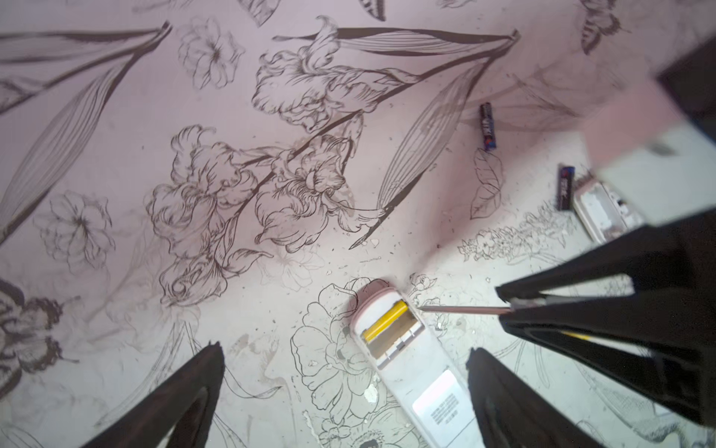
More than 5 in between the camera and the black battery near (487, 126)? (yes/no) yes
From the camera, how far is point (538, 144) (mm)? 253 mm
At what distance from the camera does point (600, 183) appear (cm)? 24.1 cm
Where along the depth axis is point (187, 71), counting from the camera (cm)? 22.5 cm
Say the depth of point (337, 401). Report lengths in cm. 21.1 cm
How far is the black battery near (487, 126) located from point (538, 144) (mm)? 62 mm
